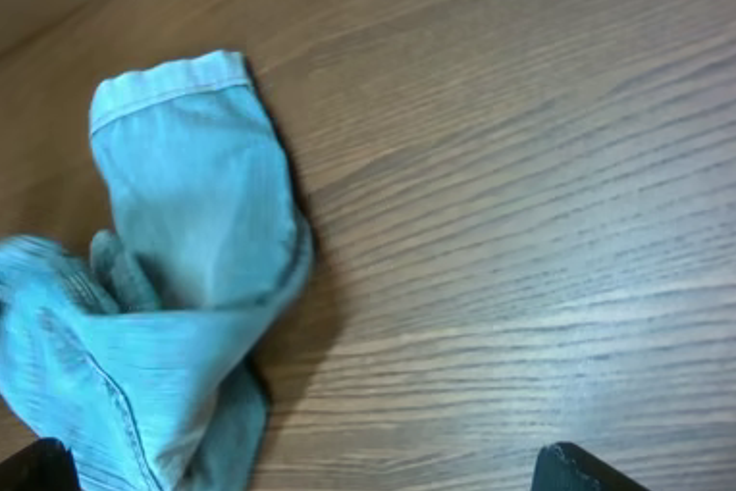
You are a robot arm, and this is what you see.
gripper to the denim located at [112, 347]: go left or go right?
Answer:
left
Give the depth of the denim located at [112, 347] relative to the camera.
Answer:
around 359 mm
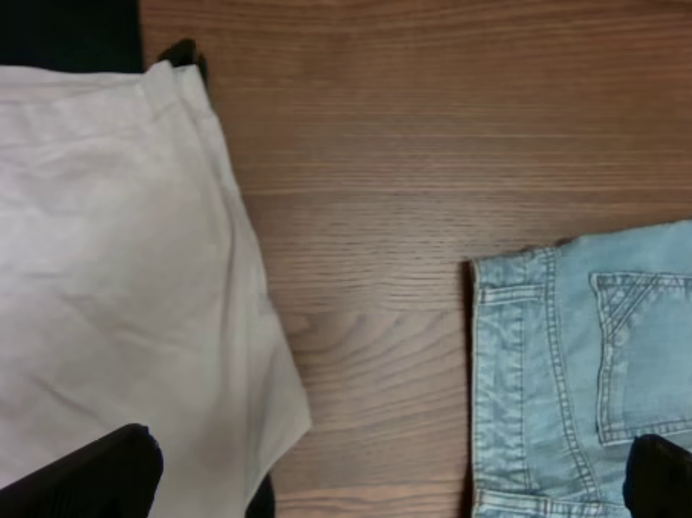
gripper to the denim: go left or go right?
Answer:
right
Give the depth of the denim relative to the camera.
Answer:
around 406 mm
